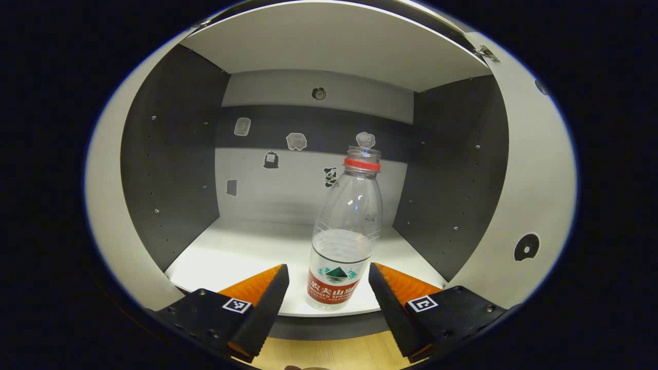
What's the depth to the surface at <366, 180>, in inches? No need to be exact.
5

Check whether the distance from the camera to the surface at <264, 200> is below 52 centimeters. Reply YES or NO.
YES.

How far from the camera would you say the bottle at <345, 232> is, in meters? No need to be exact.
0.12

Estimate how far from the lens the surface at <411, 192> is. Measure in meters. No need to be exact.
0.37

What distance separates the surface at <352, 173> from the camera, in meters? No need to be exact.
0.12

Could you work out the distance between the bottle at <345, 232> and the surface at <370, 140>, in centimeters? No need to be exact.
30

